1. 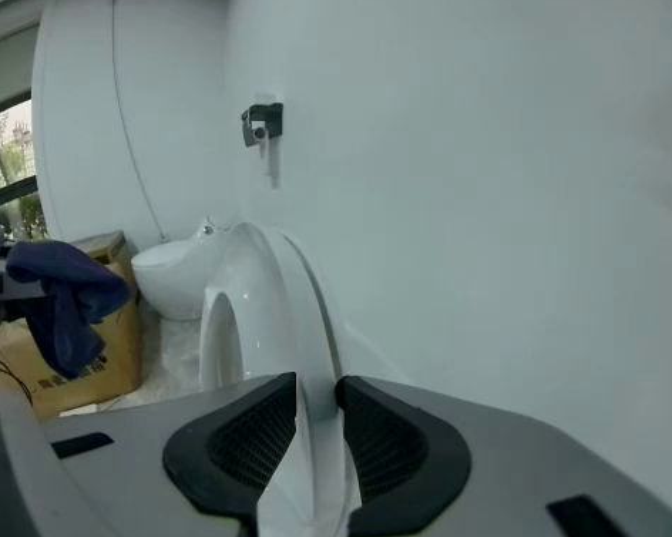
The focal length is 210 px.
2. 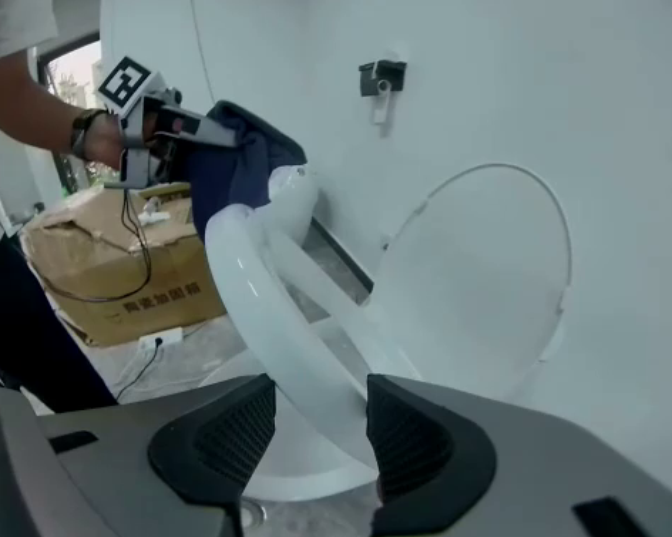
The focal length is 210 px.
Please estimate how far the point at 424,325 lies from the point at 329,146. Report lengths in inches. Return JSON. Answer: {"result_in": 51.1}
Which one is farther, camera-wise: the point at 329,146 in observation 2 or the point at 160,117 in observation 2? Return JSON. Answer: {"result": "point at 329,146 in observation 2"}
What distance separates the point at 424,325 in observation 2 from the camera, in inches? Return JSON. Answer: {"result_in": 16.0}
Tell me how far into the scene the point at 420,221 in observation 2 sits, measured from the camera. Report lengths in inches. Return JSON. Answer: {"result_in": 16.1}
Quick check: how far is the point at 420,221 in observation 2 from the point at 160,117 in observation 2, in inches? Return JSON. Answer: {"result_in": 17.3}
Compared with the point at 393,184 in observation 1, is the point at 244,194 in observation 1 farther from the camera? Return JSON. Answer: {"result": true}
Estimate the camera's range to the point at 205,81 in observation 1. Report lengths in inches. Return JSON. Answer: {"result_in": 44.2}
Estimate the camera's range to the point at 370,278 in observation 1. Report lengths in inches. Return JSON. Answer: {"result_in": 18.8}
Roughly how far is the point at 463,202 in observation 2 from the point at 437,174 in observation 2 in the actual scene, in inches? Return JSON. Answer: {"result_in": 16.5}
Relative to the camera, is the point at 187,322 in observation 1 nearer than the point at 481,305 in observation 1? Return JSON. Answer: {"result": false}
